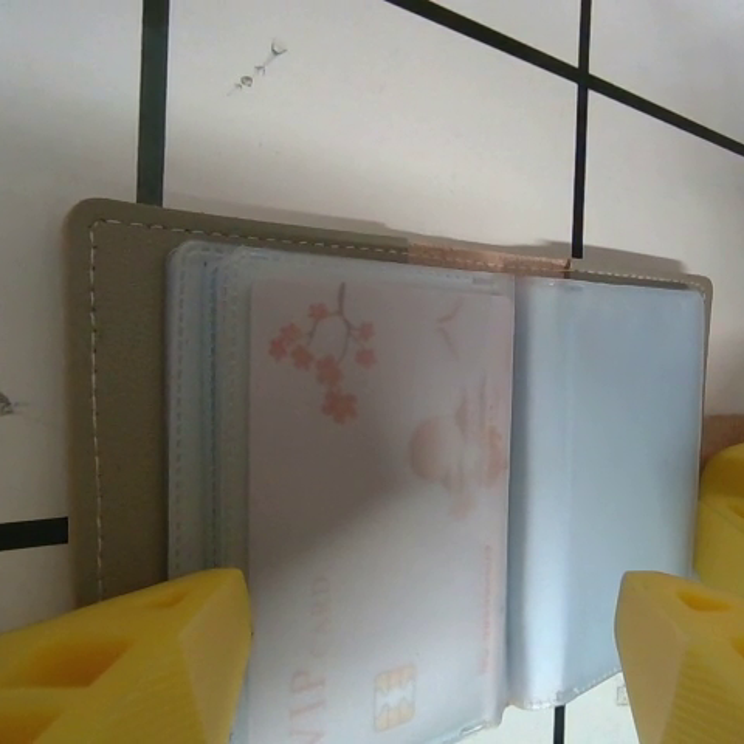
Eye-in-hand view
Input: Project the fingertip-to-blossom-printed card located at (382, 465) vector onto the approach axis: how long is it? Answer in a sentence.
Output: Ignoring sideways offset, the blossom-printed card located at (382, 465) is ahead of the fingertips along the gripper's pointing direction by 2.1cm.
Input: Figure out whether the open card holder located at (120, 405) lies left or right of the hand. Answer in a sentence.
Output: The open card holder located at (120, 405) lies to the gripper's left.
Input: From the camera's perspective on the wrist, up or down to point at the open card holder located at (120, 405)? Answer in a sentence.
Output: Pointing the TCP at the open card holder located at (120, 405) means moving it in the image up.
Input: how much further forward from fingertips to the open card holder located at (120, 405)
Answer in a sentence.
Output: Projected onto the approach axis, the distance from the fingertips to the open card holder located at (120, 405) comes to 1.2cm.
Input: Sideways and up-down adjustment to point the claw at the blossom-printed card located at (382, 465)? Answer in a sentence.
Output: For the TCP to aim directly at the blossom-printed card located at (382, 465), the required in-plane correction is 0.9cm to the left and 1.0cm up.
